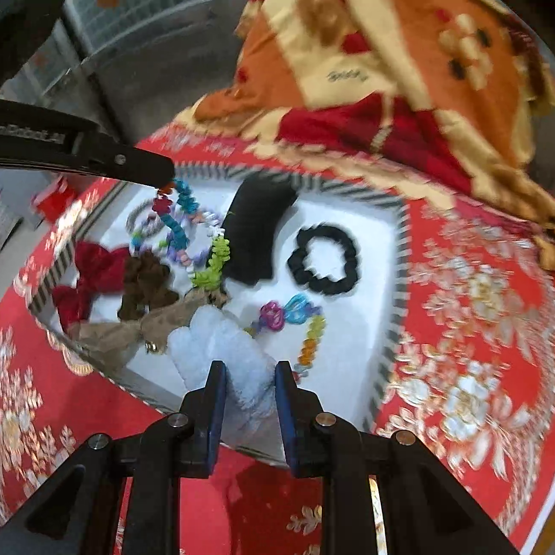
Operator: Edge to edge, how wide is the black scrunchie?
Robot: 53mm.
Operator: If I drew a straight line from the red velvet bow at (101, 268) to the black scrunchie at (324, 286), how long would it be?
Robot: 210mm.
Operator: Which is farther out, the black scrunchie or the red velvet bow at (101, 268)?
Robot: The red velvet bow.
